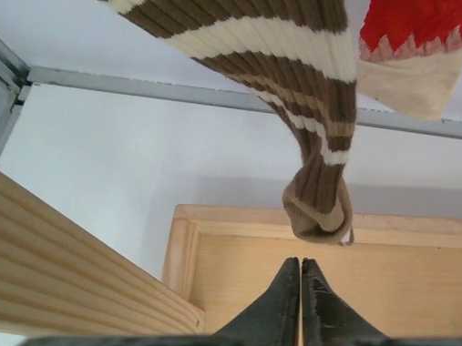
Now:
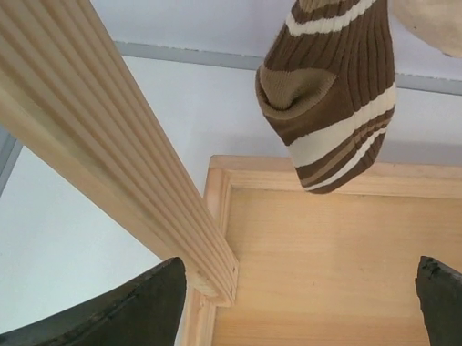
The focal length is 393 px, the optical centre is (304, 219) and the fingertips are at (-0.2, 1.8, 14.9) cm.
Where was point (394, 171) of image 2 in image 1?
[362, 223]
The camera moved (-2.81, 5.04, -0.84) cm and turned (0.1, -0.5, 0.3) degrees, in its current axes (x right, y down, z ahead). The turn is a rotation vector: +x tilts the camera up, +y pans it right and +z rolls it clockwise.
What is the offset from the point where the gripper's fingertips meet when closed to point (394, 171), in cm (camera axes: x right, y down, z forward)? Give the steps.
Match in image 1: (362, 223)
Lens distortion: small
Without the rotation = (362, 223) rotated by (-0.1, 0.5, -0.3) degrees = (366, 223)
Parallax in y = 223 - 171 = 52 px
Pixels from centre = 223 - 219 = 4 px
Depth = (focal length · move down - pixels from centre · move ahead) / parallax = (393 · 5.04 - 4 · (-0.84)) / 52 = (1980.72 - (-3.36)) / 52 = 1984.08 / 52 = 38.2 cm
Right of the camera = (x - centre x) · depth / focal length = (394 - 304) · 38.2 / 393 = 8.7 cm
Down from the camera = (y - centre y) · depth / focal length = (171 - 219) · 38.2 / 393 = -4.7 cm
From the fingertips = (right, down, depth) - fingertips = (8.7, -4.7, 38.2) - (-0.2, 1.8, 14.9) = (8.9, -6.5, 23.3) cm
Is that point where the fingertips would close? no
